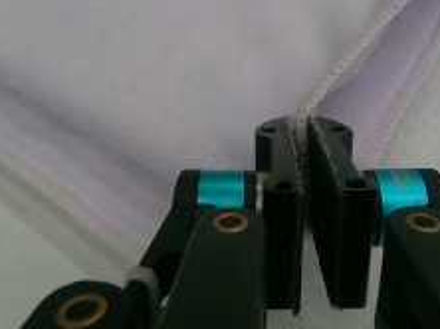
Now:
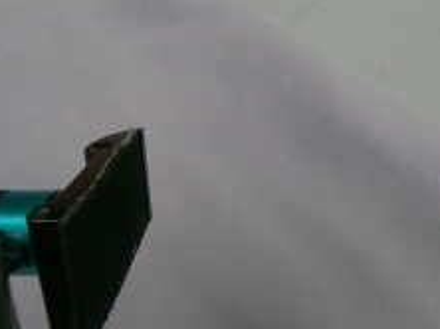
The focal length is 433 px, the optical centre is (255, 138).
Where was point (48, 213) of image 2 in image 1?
on the gripper
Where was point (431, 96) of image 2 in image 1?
out of view
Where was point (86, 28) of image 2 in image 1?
out of view
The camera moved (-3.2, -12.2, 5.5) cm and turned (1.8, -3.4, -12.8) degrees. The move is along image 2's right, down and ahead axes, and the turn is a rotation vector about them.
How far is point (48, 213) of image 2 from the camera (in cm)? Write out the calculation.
Same point in image 1: it moves with the camera, so can't triangulate
Estimated depth ≈ 6.9 cm
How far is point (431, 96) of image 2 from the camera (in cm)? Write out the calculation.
Same point in image 1: out of view, so can't triangulate
Estimated depth ≈ 19.8 cm
